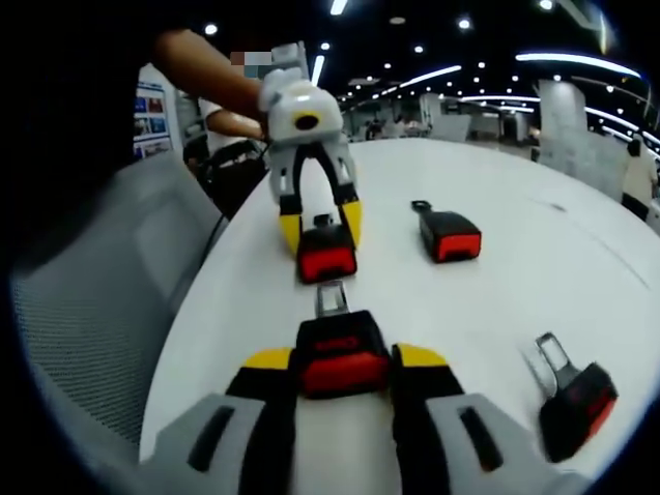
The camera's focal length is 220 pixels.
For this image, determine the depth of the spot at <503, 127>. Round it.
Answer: 348 centimetres
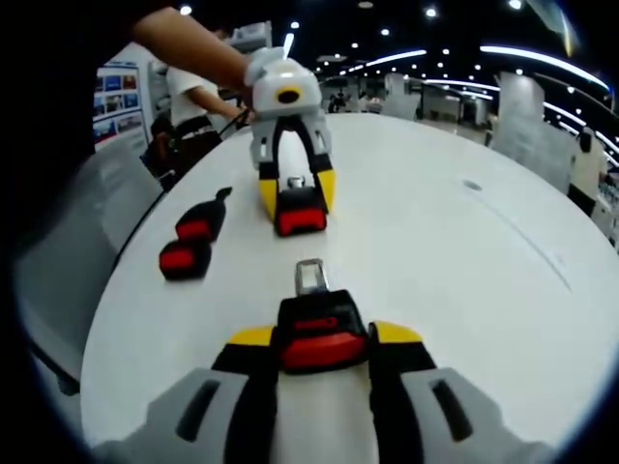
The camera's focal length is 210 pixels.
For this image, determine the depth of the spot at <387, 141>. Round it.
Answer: 54 centimetres
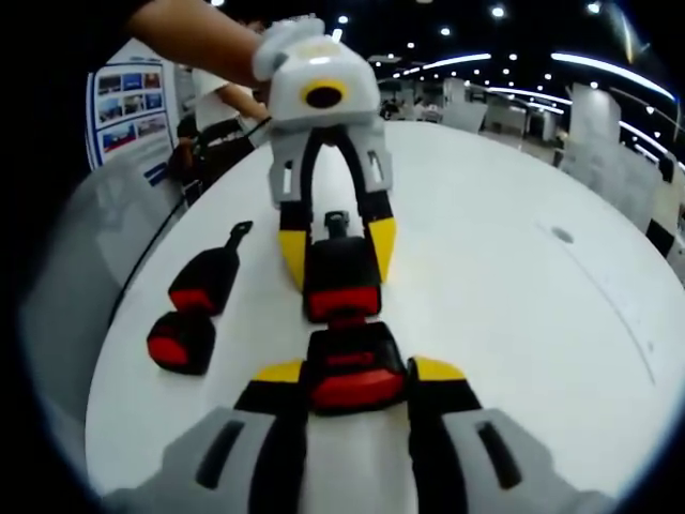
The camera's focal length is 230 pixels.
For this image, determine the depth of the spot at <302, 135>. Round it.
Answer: 14 centimetres
